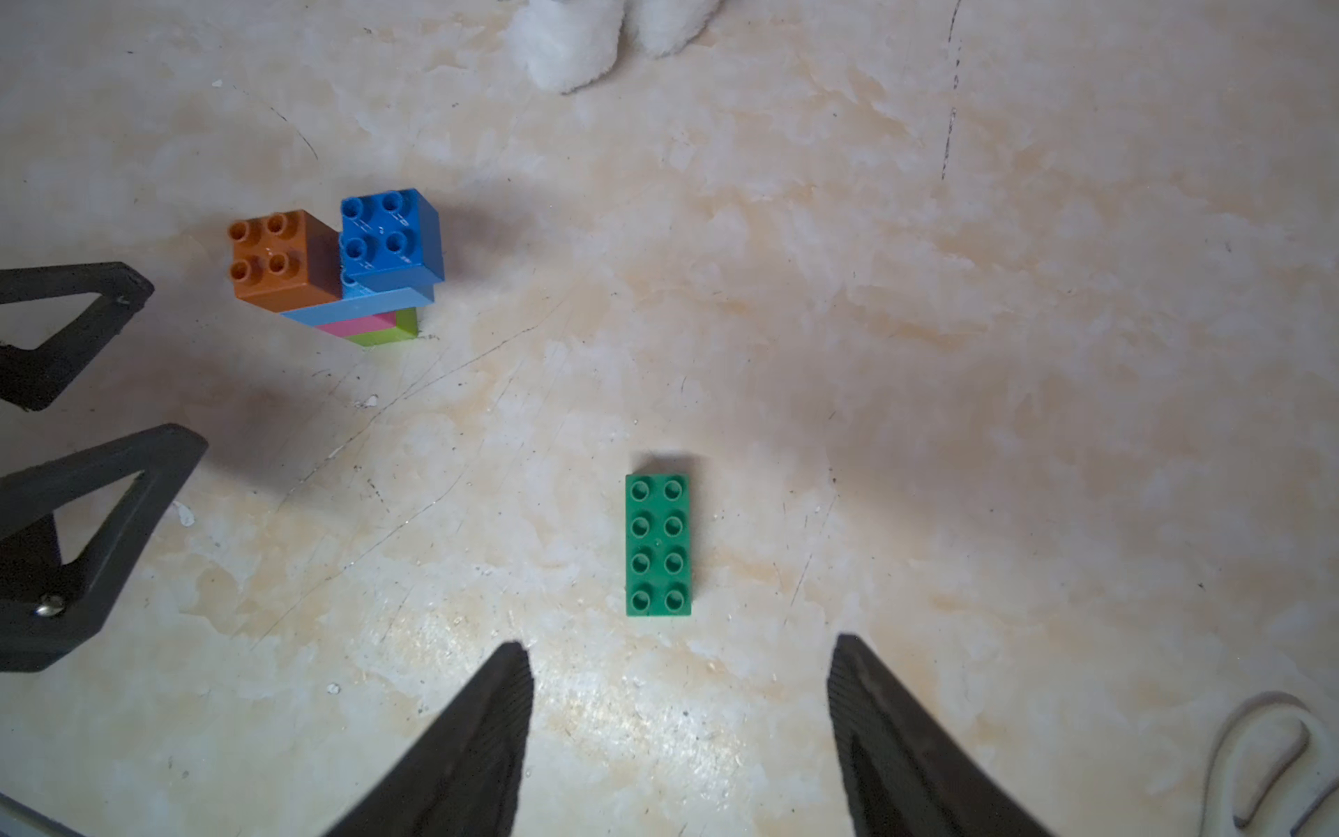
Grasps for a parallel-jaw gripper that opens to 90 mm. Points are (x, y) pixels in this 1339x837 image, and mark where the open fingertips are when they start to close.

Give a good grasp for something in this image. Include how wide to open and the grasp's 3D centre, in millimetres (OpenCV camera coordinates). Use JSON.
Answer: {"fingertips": [[608, 541], [710, 540]], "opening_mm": 53, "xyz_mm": [-7, 63, 247]}

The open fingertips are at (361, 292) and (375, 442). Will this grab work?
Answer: No

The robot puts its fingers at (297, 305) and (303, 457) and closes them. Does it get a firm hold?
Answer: No

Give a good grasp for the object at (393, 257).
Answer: [[347, 188], [363, 361]]

